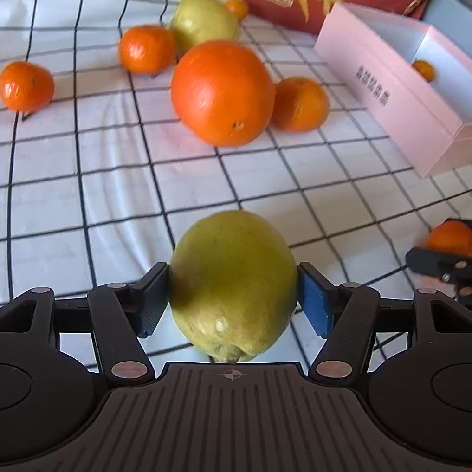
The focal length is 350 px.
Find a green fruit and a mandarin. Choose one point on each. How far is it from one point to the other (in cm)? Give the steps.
Green fruit: at (234, 271), depth ≈ 11.6 cm
Mandarin: at (221, 85), depth ≈ 19.5 cm
Difference in the image plane ≈ 8.7 cm
Depth difference = 19.5 - 11.6 = 7.9 cm
Straight-line distance = √(difference in the image plane² + depth difference²) = √(8.7² + 7.9²) = 11.8 cm
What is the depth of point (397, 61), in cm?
27.3
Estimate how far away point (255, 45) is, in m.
0.355
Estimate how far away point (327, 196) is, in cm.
23.8
